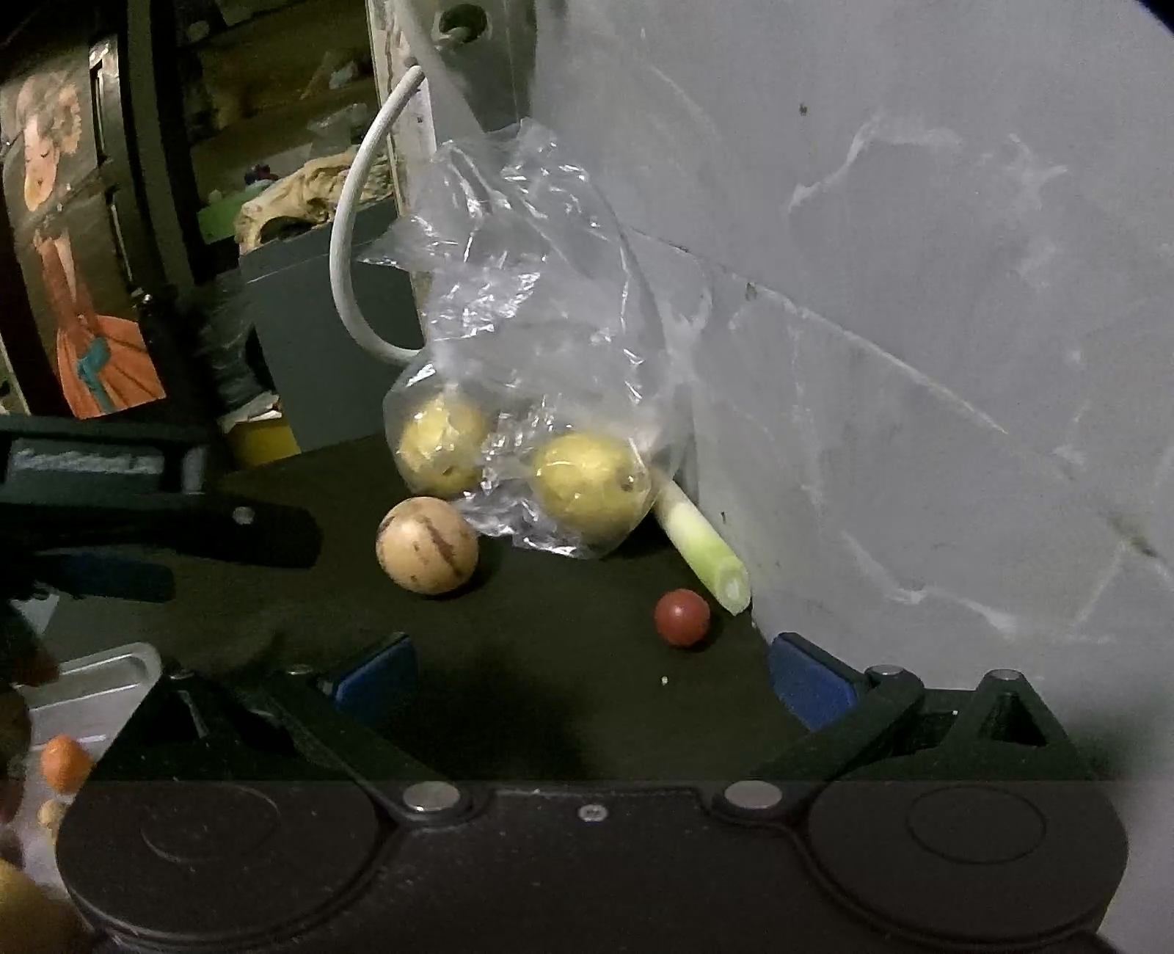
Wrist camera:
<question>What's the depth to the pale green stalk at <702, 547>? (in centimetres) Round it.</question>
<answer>25</answer>
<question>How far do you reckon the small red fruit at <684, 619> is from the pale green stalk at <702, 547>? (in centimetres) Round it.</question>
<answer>4</answer>
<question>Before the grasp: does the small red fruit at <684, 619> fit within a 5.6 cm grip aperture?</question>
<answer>yes</answer>
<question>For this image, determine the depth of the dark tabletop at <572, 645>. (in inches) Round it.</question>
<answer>9</answer>
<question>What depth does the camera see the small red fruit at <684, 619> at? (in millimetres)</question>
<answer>218</answer>
